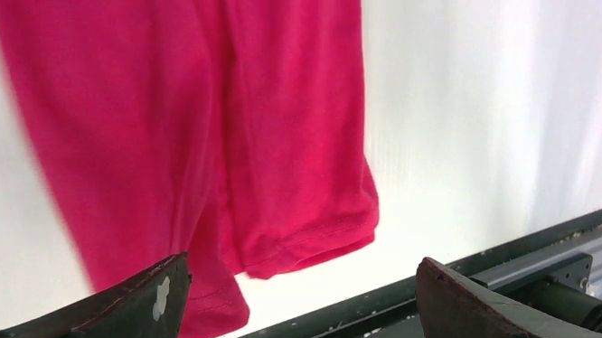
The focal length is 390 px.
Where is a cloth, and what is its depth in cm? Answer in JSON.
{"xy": [189, 98], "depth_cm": 20.7}
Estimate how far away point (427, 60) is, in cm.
27.9
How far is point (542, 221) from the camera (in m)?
0.413
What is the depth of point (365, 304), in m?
0.327
